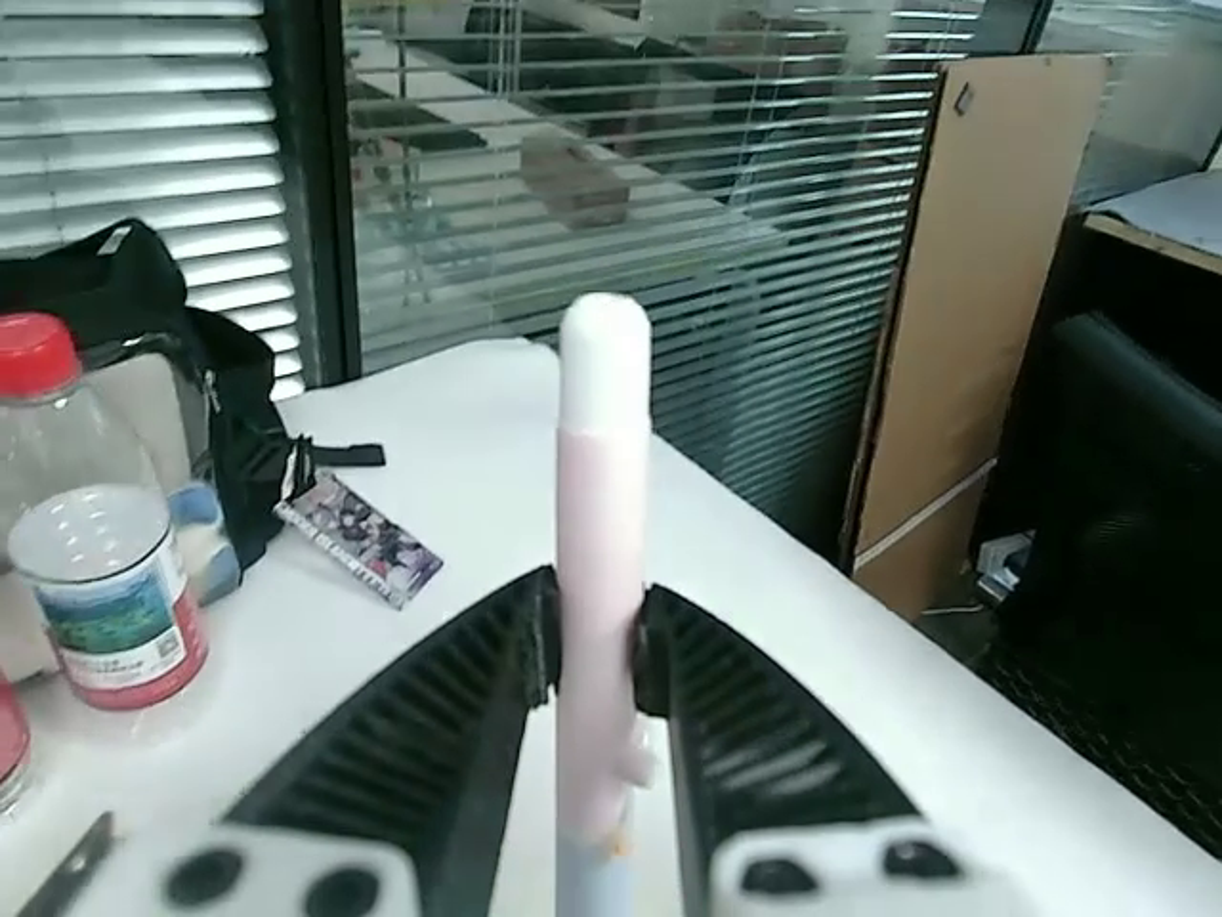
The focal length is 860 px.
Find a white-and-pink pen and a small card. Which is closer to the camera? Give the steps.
White-and-pink pen: pixel (604, 430), depth: about 12.2 cm
Small card: pixel (333, 514), depth: about 53.0 cm
Depths: 12.2 < 53.0
Closer to the camera: white-and-pink pen
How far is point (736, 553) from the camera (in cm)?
58.1
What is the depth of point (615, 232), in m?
0.819
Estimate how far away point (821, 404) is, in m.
1.163
